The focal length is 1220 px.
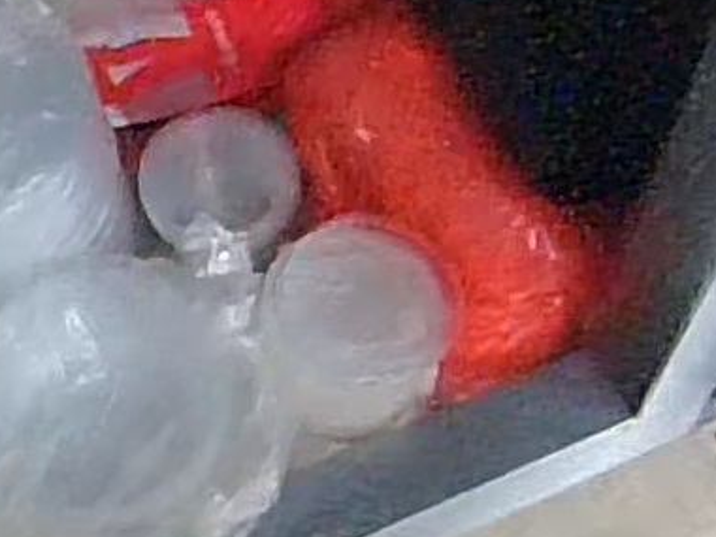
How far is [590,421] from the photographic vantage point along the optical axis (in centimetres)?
73.1

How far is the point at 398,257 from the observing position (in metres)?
0.70

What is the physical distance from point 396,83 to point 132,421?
269 millimetres

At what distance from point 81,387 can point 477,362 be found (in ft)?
0.76

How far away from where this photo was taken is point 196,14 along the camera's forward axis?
858 millimetres

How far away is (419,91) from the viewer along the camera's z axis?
2.493 ft

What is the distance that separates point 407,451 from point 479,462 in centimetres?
4.6

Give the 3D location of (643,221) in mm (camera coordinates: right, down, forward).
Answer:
(158, -26, 687)

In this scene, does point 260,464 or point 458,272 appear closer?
point 260,464

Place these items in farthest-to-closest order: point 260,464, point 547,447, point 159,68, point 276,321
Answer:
point 159,68
point 547,447
point 276,321
point 260,464

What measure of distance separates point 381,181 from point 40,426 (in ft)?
0.84

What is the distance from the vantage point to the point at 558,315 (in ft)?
2.35

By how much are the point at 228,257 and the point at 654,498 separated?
1.508 ft

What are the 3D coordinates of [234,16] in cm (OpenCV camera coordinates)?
(-8.7, -17.6, 85.8)

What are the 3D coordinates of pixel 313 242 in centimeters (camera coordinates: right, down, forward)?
(-2.5, -1.5, 68.0)

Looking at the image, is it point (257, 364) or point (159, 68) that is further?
point (159, 68)

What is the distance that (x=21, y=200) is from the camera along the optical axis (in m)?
0.67

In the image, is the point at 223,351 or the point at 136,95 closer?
the point at 223,351

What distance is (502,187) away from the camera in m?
0.72

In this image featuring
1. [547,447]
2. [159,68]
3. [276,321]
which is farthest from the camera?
[159,68]

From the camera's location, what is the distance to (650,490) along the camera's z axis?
0.97m

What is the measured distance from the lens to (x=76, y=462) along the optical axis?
2.104 feet

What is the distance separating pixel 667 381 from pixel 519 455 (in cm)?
9.7
